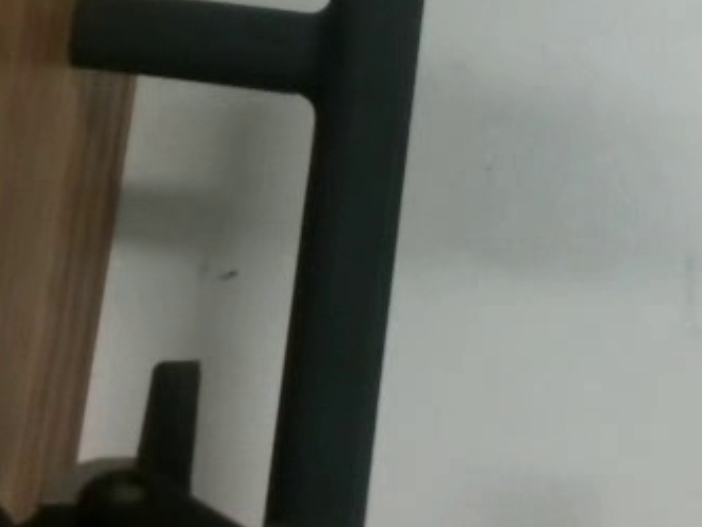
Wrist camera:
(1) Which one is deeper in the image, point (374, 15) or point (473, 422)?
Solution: point (473, 422)
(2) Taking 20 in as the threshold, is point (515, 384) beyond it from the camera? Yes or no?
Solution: No.
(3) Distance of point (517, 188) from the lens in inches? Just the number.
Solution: 10.9
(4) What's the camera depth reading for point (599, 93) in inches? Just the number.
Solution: 10.9
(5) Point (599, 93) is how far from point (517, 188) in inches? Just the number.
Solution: 1.1
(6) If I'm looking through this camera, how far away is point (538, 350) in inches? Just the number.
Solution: 10.8
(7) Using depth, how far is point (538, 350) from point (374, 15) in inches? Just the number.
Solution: 3.8
